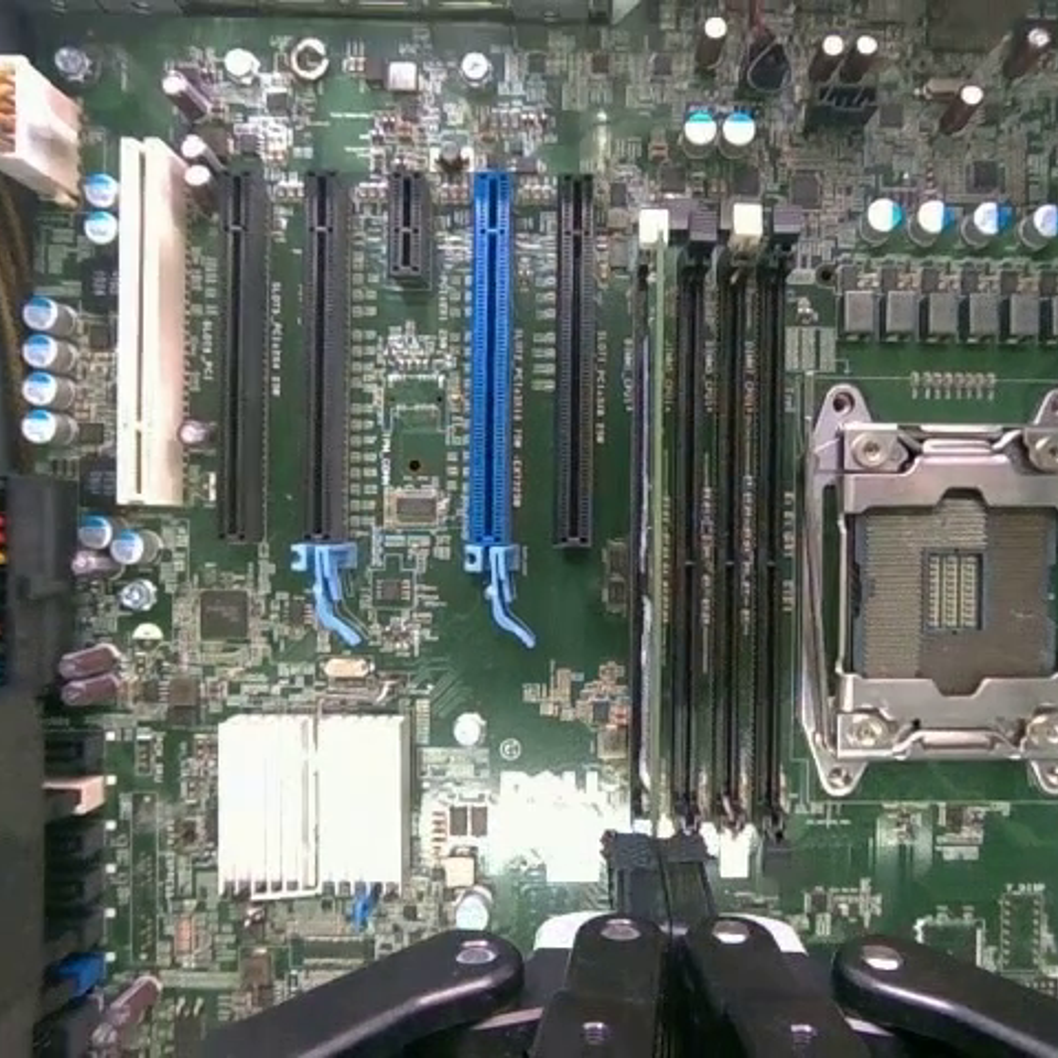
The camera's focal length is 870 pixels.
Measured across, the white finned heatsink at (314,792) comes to 1.8 inches.
